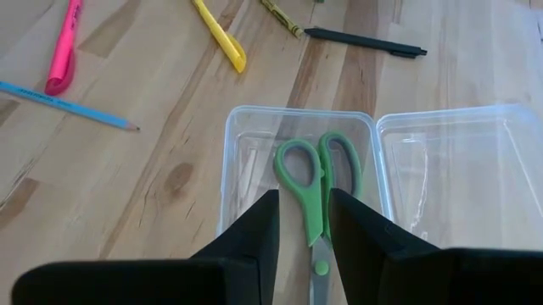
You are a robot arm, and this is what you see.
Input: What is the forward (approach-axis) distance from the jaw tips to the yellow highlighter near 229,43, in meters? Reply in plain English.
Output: In the gripper's forward direction, the gap from the tips to the yellow highlighter near 229,43 measures 0.211m.
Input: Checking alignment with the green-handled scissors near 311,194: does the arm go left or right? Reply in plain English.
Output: Measured against the claw, the green-handled scissors near 311,194 lies right.
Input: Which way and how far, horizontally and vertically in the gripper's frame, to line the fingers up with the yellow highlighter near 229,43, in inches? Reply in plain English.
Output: To center the yellow highlighter near 229,43 on the tool axis, the gripper moves 2.3in to the left and 2.5in up.
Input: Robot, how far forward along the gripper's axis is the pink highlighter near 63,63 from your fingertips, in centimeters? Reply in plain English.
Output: The gripper's remaining advance to be level with the pink highlighter near 63,63 is 16.8cm.
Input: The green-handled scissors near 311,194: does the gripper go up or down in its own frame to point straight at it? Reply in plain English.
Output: For pointing at the green-handled scissors near 311,194, the required vertical shift in the end effector's frame is down.
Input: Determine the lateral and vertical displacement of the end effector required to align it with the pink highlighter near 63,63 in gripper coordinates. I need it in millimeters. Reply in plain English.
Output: The in-plane displacement from the gripper axis to the pink highlighter near 63,63 amounts to 207mm to the left and 46mm up.
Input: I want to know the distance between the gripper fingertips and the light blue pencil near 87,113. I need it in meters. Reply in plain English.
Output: The straight-line distance between the gripper tips and the light blue pencil near 87,113 is 0.229m.
